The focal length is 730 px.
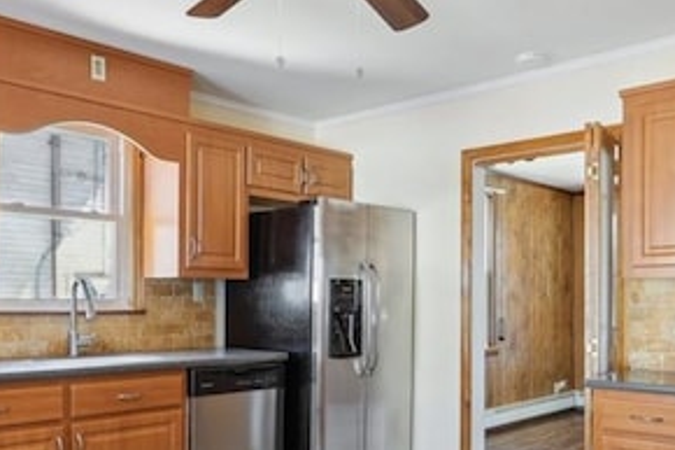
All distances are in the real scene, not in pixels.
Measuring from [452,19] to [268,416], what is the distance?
220 centimetres

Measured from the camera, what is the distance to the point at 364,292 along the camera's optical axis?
167 inches

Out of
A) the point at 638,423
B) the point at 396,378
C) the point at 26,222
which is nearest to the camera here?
the point at 638,423

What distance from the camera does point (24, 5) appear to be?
3.26 meters

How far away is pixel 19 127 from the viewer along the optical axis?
3348 millimetres

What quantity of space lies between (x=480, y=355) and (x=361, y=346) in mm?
755

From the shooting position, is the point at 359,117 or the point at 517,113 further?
the point at 359,117

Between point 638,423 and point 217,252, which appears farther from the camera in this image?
point 217,252

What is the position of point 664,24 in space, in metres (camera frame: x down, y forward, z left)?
(-0.90, 3.58, -1.50)

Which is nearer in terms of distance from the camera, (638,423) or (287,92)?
(638,423)

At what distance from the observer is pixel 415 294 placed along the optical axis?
464cm

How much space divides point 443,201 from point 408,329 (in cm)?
82

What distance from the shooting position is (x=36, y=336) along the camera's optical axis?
366 centimetres

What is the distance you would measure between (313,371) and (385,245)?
36.2 inches

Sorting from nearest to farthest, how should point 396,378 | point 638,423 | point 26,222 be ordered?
point 638,423, point 26,222, point 396,378

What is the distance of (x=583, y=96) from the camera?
4.04 meters

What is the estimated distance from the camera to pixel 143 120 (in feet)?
12.5

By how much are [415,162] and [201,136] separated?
1421 millimetres

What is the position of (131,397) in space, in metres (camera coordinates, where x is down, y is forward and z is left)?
(0.80, 3.31, 0.96)

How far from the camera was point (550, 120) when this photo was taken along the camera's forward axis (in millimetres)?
4163

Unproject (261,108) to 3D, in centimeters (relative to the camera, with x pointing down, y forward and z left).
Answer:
(-75, 498, 51)

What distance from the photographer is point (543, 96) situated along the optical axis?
4.21 meters

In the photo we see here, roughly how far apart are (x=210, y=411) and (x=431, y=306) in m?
1.60
